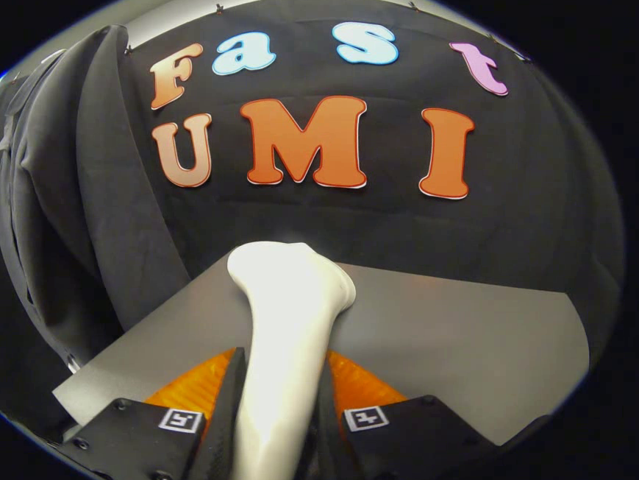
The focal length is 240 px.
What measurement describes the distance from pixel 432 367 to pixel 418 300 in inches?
3.65

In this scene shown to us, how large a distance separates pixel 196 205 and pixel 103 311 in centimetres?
75.8

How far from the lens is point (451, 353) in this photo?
0.533ft

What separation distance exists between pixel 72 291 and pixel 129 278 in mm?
61

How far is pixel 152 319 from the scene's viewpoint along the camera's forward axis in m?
0.177

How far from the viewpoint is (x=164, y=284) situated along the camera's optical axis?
0.211 meters

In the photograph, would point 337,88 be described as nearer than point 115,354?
No

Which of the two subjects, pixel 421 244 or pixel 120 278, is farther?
pixel 421 244

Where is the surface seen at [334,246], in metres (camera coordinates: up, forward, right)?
(-0.024, 0.822, 0.051)

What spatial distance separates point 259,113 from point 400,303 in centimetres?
71.6

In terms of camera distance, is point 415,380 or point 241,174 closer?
point 415,380

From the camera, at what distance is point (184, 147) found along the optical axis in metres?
0.721

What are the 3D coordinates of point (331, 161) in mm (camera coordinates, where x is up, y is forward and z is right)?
(268, 689, 42)

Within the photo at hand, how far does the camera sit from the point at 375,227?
0.766m

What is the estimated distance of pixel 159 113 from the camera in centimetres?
65.7

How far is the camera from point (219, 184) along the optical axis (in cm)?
77.1

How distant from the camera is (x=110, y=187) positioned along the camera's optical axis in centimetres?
13.5
